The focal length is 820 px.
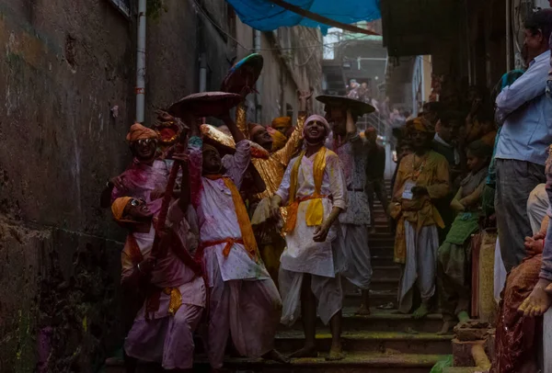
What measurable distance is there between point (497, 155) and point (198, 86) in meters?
6.69

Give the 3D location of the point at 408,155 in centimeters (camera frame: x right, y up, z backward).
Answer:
(141, 33, -875)

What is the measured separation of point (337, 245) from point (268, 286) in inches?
34.1

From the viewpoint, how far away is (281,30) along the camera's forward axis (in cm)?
2028

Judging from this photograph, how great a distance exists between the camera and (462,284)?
7.66 meters

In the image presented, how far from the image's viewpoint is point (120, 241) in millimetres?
7801

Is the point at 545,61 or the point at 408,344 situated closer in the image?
the point at 545,61

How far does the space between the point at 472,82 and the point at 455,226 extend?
5.56 meters

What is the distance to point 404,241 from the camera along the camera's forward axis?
8.37 metres

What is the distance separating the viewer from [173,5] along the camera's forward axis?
9.97 metres

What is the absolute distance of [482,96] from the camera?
10141mm

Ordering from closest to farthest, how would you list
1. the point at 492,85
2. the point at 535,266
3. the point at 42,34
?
the point at 535,266 → the point at 42,34 → the point at 492,85

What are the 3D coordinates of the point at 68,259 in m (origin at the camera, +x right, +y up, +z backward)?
(-1.62, -0.57, -6.43)

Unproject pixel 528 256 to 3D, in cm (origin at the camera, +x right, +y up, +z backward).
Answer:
(135, -38, -438)

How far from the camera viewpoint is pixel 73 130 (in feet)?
22.0

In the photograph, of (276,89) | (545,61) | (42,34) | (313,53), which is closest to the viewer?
(545,61)

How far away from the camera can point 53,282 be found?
615cm

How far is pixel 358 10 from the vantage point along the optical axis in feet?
39.8

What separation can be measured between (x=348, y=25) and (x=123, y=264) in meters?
6.39

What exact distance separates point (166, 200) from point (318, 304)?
1745 millimetres

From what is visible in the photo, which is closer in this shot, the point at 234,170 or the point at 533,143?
the point at 533,143

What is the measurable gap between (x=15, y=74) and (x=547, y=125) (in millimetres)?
3527

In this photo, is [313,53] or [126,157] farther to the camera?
[313,53]
